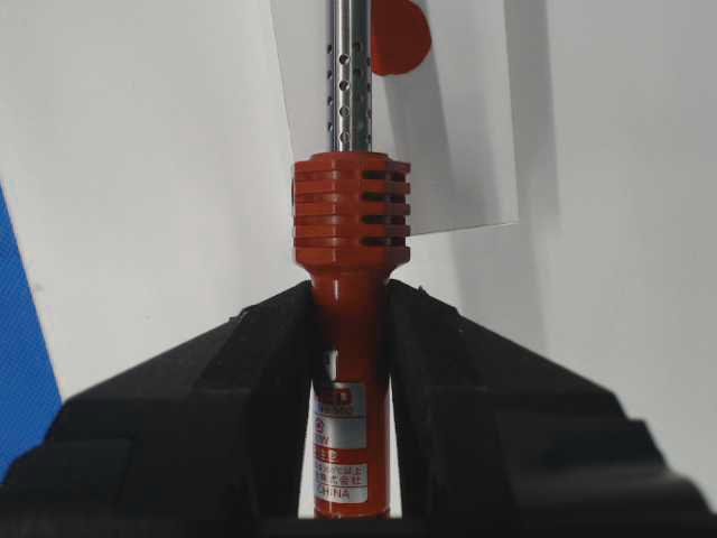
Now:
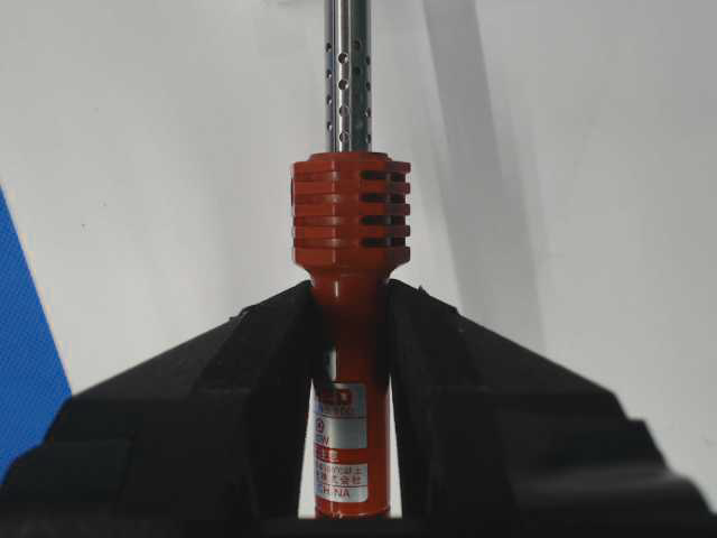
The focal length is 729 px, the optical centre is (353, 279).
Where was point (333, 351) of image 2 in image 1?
moved
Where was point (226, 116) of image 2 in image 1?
hidden
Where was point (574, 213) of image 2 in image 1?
hidden
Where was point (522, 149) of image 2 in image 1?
hidden
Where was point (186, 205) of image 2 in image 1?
hidden
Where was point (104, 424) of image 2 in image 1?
on the gripper
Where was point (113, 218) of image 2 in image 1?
hidden
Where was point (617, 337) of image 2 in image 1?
out of view
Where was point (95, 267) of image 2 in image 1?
hidden
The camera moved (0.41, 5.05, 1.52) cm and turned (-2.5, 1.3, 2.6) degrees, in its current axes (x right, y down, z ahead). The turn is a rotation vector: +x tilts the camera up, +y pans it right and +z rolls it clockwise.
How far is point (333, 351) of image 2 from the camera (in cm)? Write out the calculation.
Same point in image 1: it moved, so can't triangulate
Depth by eye ≈ 15.0 cm
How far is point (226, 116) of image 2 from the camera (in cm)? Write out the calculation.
Same point in image 1: hidden, so can't triangulate
Depth by eye ≈ 20.1 cm
